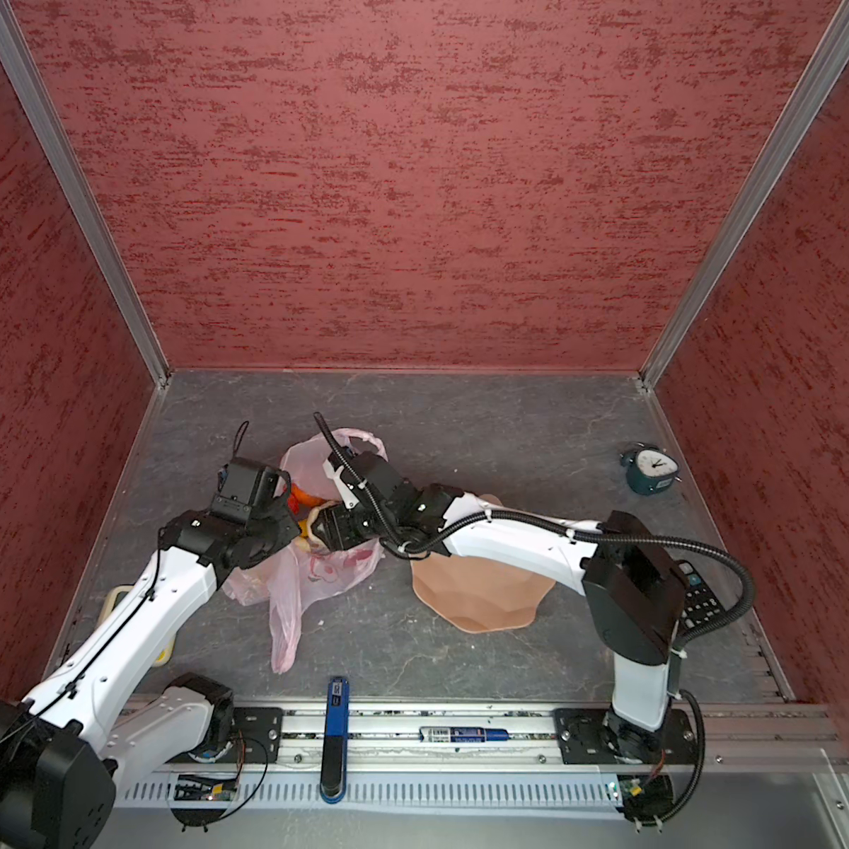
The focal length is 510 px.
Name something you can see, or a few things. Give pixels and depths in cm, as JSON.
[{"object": "small teal alarm clock", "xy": [651, 470], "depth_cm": 101.8}, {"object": "blue black handheld tool", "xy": [332, 787], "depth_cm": 67.0}]
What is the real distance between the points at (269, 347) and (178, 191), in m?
0.39
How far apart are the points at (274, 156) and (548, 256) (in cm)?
55.4
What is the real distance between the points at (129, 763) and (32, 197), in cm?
82.5
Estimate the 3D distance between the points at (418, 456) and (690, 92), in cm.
77.0
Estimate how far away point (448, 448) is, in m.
1.10
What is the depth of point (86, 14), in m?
0.73
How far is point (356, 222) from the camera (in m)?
0.96
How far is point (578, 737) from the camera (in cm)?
75.0
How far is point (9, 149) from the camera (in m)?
0.77
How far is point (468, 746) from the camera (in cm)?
74.7
